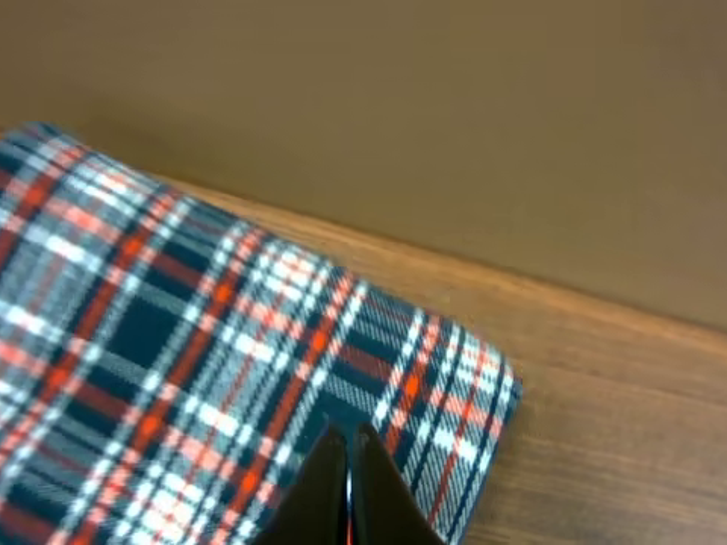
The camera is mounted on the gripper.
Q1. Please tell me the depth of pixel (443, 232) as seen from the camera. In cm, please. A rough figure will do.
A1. About 22 cm

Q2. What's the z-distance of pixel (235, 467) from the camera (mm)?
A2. About 159 mm

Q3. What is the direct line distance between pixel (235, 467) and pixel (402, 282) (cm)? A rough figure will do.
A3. About 11 cm

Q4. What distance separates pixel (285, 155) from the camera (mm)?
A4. About 193 mm

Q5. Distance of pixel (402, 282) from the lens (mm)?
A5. About 227 mm

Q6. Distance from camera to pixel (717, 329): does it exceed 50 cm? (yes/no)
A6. No

